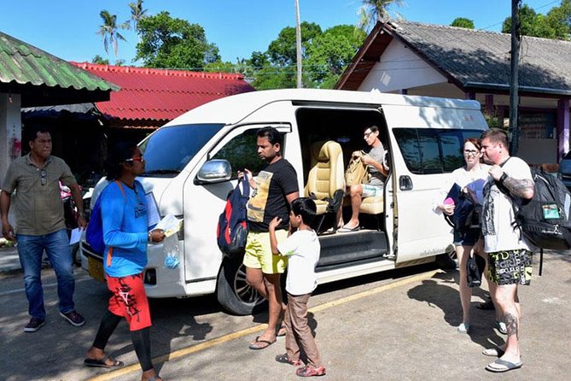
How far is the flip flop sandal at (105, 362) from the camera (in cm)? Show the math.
Opposite edges: (83, 362), (123, 362)
True size ≈ 31.1 cm
Apparent size = 123 - 83 = 40 px
Focal length ≈ 530 px
Distance from the camera = focal length · true size / apparent size = 530 · 31.1 / 40 = 412.1 cm
